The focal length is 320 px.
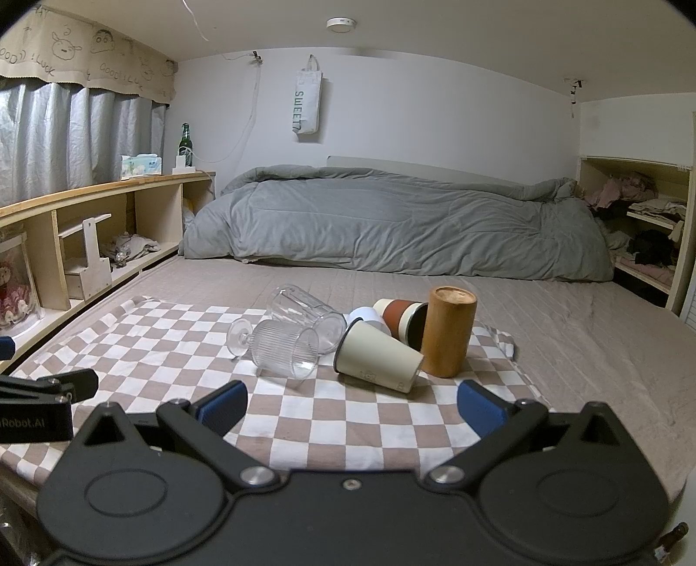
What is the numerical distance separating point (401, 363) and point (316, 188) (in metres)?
1.044

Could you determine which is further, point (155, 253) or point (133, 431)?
point (155, 253)

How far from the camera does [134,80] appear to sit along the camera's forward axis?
2.948 ft

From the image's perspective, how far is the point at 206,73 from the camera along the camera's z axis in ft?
3.960

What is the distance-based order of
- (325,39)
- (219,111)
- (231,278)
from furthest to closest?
1. (219,111)
2. (325,39)
3. (231,278)

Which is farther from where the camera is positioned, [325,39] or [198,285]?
[325,39]

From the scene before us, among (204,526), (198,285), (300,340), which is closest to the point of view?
(204,526)

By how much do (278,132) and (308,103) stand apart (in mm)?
215

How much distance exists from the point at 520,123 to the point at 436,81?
1.613 feet

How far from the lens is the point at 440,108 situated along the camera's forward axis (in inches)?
52.43

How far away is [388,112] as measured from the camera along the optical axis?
1.341m

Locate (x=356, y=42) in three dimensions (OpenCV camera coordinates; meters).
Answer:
(0.006, -1.188, 1.138)

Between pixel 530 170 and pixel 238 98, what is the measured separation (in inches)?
60.24

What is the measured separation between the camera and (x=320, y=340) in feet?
1.585

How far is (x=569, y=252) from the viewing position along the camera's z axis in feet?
3.872

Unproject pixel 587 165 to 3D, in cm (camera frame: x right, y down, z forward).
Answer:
(132.6, -78.4, 138.4)

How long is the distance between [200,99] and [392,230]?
1188 mm

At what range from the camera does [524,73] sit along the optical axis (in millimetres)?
1158

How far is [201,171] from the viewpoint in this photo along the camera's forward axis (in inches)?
50.23

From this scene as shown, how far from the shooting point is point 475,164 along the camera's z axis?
1.438 m

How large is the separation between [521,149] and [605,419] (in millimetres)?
1763

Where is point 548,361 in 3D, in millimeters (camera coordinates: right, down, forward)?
(442, 135, 641)

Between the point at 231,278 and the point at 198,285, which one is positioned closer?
the point at 198,285
